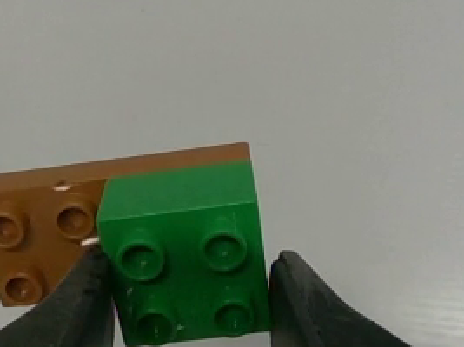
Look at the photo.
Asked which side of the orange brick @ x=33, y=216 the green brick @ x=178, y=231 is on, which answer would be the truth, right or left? right
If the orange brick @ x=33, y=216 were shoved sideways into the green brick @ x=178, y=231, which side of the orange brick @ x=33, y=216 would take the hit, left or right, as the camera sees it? right
